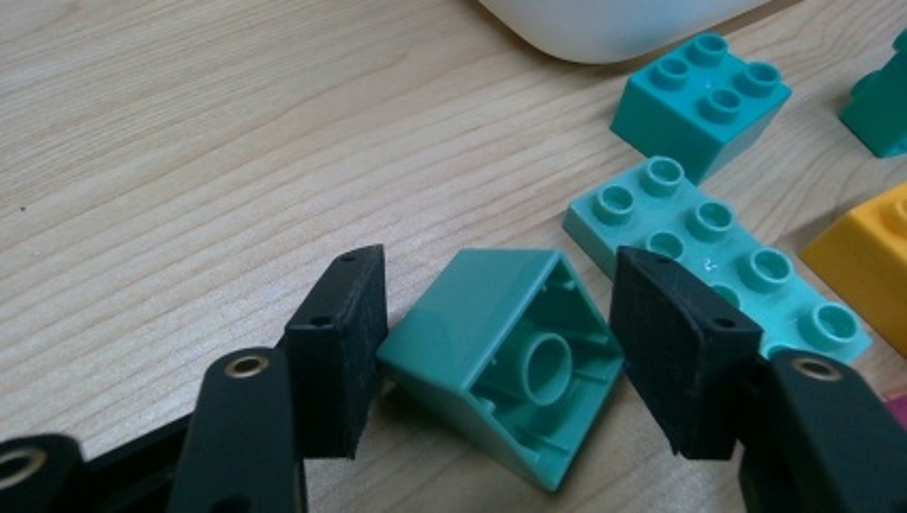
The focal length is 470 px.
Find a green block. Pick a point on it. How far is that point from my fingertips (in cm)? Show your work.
Where the fingertips would meet: pixel (493, 288), depth ~ 11.4 cm
Green block: pixel (527, 385), depth ~ 7.8 cm
Forward = object depth - fingertip depth = 7.8 - 11.4 = -3.6 cm
Right of the fingertips ~ 0.3 cm
Down from the fingertips ~ 1.4 cm
Total distance = sqrt(forward**2 + right**2 + down**2) = sqrt((-3.6)**2 + 0.3**2 + 1.4**2) = 3.9 cm
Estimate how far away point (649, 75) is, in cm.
12.7
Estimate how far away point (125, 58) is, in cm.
16.0
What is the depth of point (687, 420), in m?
0.069
